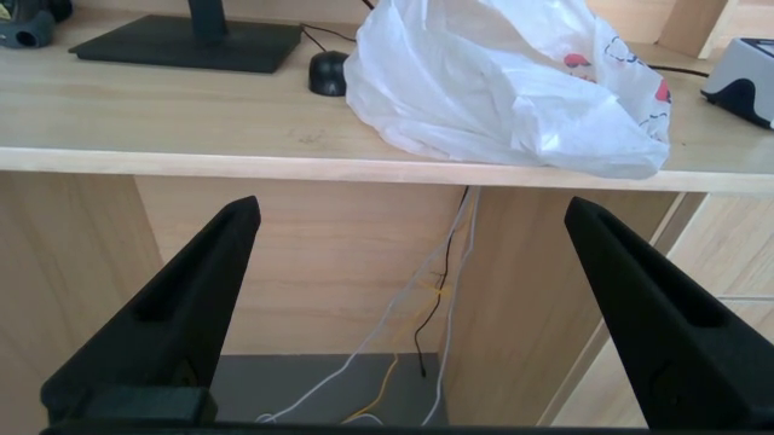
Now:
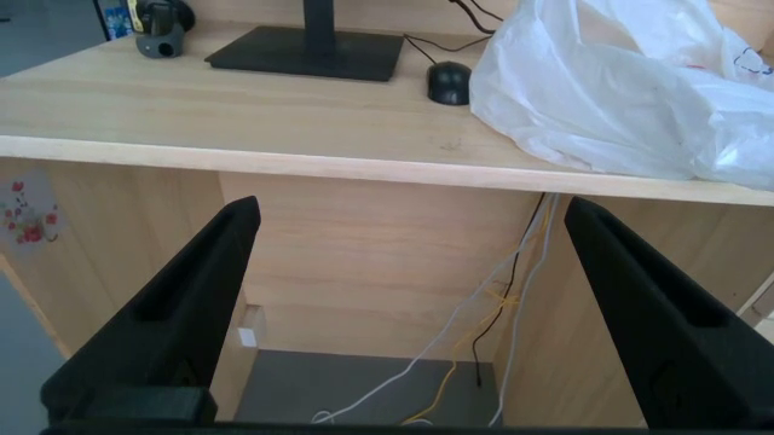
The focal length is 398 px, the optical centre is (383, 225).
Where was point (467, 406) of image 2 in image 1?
[409, 398]
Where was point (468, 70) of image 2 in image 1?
[344, 59]
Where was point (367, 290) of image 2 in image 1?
[302, 287]
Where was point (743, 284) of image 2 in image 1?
hidden
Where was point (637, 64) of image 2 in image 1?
[467, 50]
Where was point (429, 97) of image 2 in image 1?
[310, 88]
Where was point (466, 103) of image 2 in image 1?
[343, 93]
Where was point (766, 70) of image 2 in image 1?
[630, 58]
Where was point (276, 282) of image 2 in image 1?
hidden
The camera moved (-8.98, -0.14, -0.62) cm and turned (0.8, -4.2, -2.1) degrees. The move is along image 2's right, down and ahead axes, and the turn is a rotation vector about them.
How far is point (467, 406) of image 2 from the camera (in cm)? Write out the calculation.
Same point in image 1: (409, 398)
Lens distortion: small
Without the rotation = (409, 398) rotated by (-0.8, 4.2, 2.1) degrees = (432, 407)
Shift in x = 432 - 467 = -35 px
Pixels from centre = 432 - 383 = 49 px
Depth = (focal length * move right - pixels from centre * move ahead) / shift = (398 * (-8.98) - 49 * (-0.62)) / (-35) = (-3574.04 - (-30.38)) / (-35) = -3543.66 / (-35) = 101.2 cm
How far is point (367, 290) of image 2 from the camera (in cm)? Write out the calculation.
Same point in image 1: (302, 287)
Lens distortion: small
Without the rotation = (302, 287) rotated by (-0.8, 4.2, 2.1) degrees = (330, 289)
Shift in x = 330 - 367 = -37 px
Pixels from centre = 330 - 383 = -53 px
Depth = (focal length * move right - pixels from centre * move ahead) / shift = (398 * (-8.98) - (-53) * (-0.62)) / (-37) = (-3574.04 - 32.86) / (-37) = -3606.9 / (-37) = 97.5 cm
